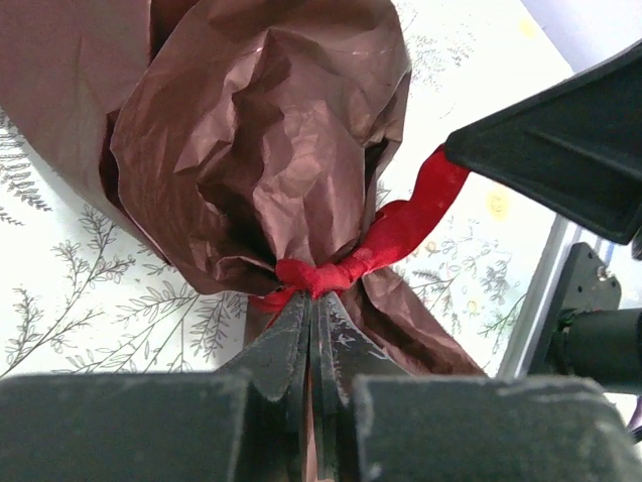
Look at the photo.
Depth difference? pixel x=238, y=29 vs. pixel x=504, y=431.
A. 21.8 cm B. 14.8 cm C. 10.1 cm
B
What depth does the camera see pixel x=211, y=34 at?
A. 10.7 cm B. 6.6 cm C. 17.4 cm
C
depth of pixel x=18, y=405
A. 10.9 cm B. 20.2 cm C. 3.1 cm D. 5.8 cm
C
